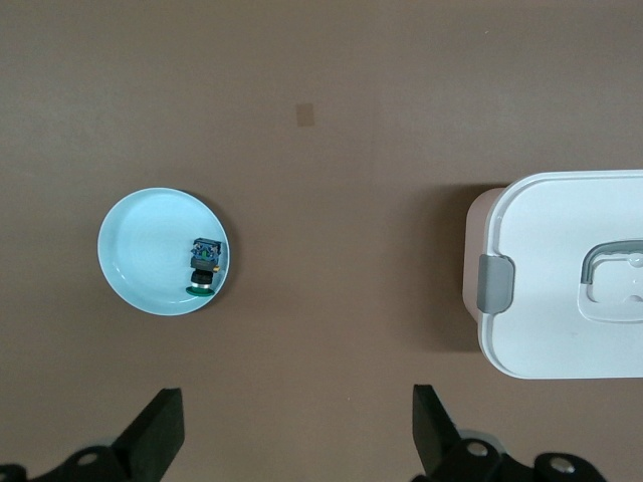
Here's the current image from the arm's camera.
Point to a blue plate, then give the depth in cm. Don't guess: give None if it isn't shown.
<141, 251>, 56 cm
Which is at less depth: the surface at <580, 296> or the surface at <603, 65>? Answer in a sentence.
The nearer one is the surface at <580, 296>.
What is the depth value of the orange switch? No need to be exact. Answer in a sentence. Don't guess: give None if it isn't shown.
None
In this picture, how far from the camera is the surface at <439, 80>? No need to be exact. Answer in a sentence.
The depth is 52 cm.
